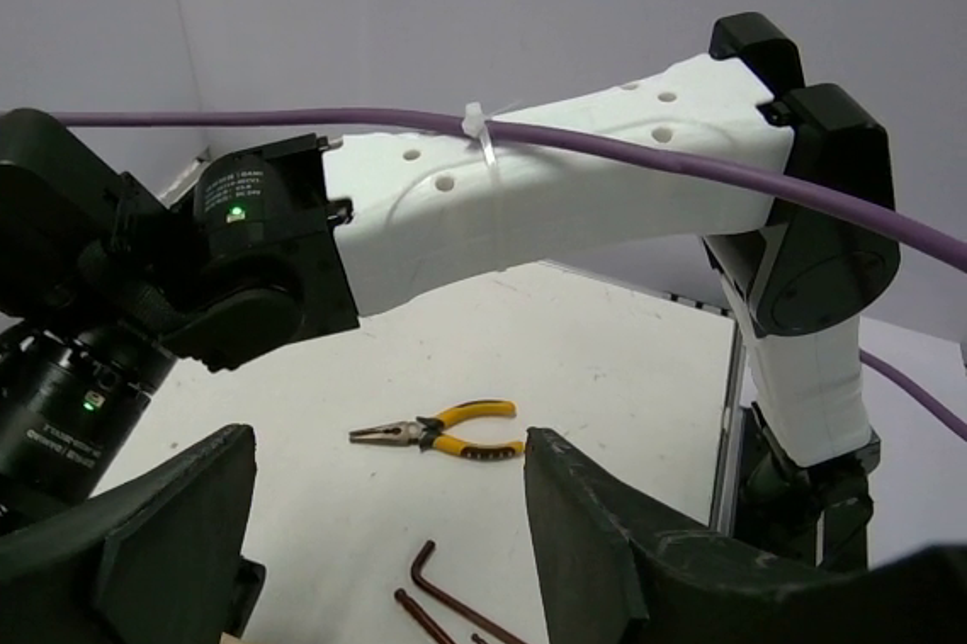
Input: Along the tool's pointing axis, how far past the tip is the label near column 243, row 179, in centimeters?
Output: ~14.8 centimeters
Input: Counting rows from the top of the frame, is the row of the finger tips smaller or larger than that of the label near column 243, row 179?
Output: larger
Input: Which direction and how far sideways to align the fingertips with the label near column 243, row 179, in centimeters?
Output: left by 6.3 centimeters
